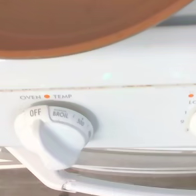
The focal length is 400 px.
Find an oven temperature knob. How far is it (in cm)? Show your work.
Pixel: (53, 134)
Endpoints: (28, 109), (79, 153)
Span in the image = sqrt((79 - 28)^2 + (153 - 109)^2) = 67 px
Actual span: about 5.5 cm
Depth = focal length * actual span / span in the image = 400 * 5.5 / 67 = 32.8 cm
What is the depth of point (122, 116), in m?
0.319
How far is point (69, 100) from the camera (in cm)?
30.2
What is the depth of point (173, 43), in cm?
26.7
